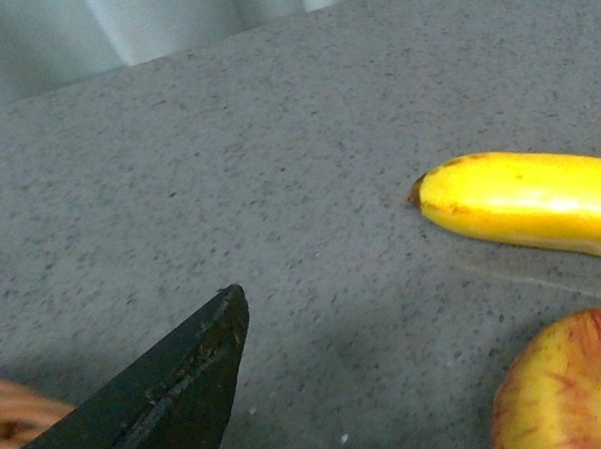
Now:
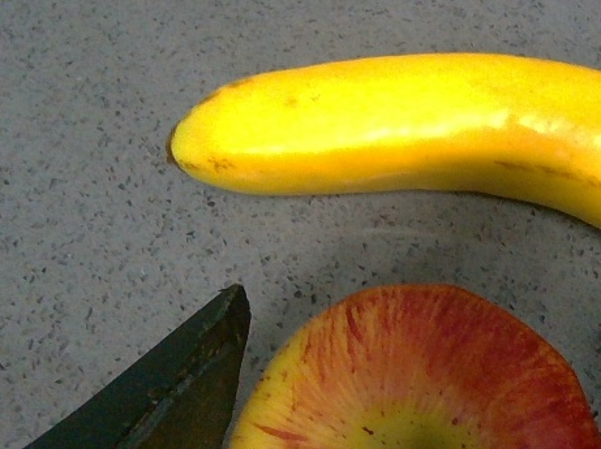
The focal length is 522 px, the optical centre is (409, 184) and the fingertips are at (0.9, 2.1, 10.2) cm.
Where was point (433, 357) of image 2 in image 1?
out of view
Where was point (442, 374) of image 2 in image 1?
out of view
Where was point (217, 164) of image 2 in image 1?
[456, 209]
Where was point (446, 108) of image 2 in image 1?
out of view
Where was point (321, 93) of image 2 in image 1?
[540, 173]
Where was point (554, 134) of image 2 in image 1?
out of view
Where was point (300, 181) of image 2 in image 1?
[508, 232]
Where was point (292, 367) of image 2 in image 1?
[563, 343]
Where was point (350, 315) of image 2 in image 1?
[595, 319]
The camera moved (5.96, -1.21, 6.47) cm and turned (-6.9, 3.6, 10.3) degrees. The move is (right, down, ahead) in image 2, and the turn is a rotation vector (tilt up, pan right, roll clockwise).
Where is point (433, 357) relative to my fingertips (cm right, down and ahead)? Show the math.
Match in image 1: out of view, so can't triangulate
Estimated depth ~ 8.6 cm
Right of the camera = (x - centre x) * depth / focal length = (433 - 409) * 8.6 / 522 = 0.4 cm
Down from the camera = (y - centre y) * depth / focal length = (357 - 184) * 8.6 / 522 = 2.9 cm
Offset = (right, down, depth) - fingertips = (0.4, 2.9, 8.6) - (0.9, 2.1, 10.2) = (-0.5, 0.8, -1.6) cm
If I closed now, would that point be between the fingertips? yes
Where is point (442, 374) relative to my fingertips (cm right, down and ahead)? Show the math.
Match in image 1: out of view, so can't triangulate
Estimated depth ~ 8.5 cm
Right of the camera = (x - centre x) * depth / focal length = (442 - 409) * 8.5 / 522 = 0.5 cm
Down from the camera = (y - centre y) * depth / focal length = (374 - 184) * 8.5 / 522 = 3.1 cm
Offset = (right, down, depth) - fingertips = (0.5, 3.1, 8.5) - (0.9, 2.1, 10.2) = (-0.4, 1.0, -1.7) cm
If I closed now, would that point be between the fingertips? yes
